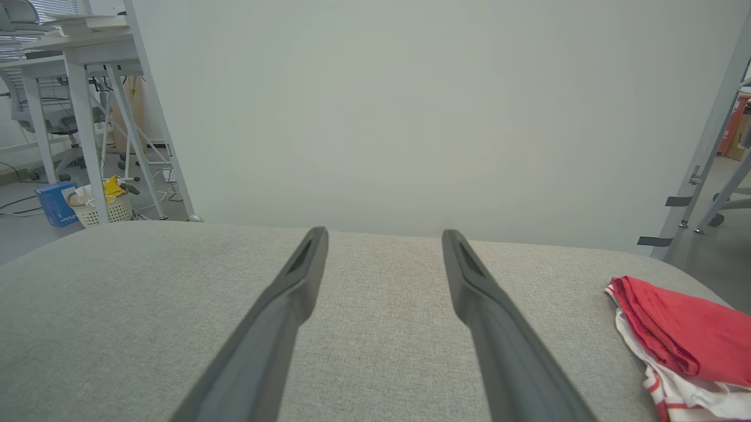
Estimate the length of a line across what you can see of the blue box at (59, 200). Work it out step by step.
Physical size ≈ 22.0 cm
Opposite edges: (54, 184), (68, 224)
Size in the image = √((68 - 54)² + (224 - 184)²) = 42 px
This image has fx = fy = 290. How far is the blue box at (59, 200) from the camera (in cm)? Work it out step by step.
Distance from the camera = focal length · physical size / size in the image = 290 · 22.0 / 42 = 151.9 cm
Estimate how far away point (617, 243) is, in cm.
60.1
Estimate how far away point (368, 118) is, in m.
0.614
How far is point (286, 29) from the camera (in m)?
0.579
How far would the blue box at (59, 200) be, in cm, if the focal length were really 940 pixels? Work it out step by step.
Distance from the camera = focal length · physical size / size in the image = 940 · 22.0 / 42 = 492.4 cm
